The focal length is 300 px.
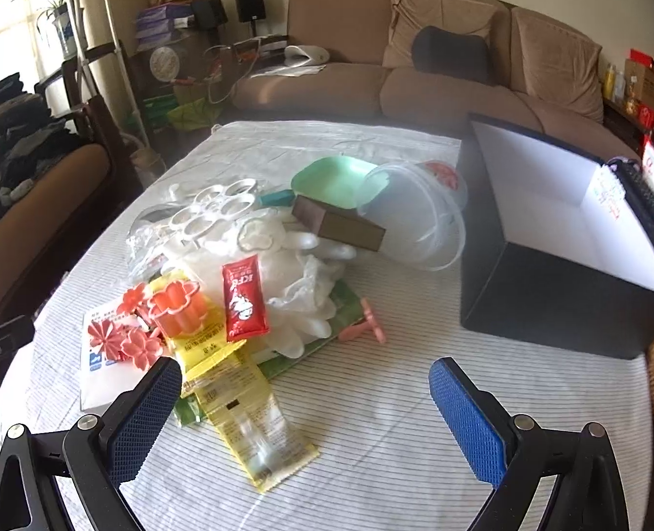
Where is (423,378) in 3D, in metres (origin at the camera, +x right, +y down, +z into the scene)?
(0.087, 0.100, 0.245)

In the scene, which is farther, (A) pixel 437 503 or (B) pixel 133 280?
(B) pixel 133 280

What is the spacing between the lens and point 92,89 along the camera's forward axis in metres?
0.739

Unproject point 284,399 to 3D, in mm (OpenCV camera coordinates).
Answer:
(-35, 114, 235)

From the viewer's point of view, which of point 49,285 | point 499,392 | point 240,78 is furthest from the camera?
point 240,78

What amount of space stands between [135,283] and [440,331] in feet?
1.168

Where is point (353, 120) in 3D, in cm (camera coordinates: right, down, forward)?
(10.2, -52.6, 100.2)

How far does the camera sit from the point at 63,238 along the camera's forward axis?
632 mm

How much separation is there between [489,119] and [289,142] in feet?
1.234

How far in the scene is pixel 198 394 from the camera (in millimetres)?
205

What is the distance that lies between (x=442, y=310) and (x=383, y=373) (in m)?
0.095

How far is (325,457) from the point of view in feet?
0.658

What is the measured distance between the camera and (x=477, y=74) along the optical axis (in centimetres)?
98.4

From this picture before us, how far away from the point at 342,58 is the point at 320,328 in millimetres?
1504

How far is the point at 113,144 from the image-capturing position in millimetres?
759

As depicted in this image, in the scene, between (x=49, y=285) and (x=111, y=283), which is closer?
(x=111, y=283)

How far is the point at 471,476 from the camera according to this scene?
17.9cm

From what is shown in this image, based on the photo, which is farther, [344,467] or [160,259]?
[160,259]

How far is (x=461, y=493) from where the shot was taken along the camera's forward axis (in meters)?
0.170

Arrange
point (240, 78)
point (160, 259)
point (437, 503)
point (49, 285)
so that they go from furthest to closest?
point (240, 78) > point (49, 285) > point (160, 259) > point (437, 503)

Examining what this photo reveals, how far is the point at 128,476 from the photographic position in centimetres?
5.5

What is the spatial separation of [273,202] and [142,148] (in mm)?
1144

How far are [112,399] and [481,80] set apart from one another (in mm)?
1489
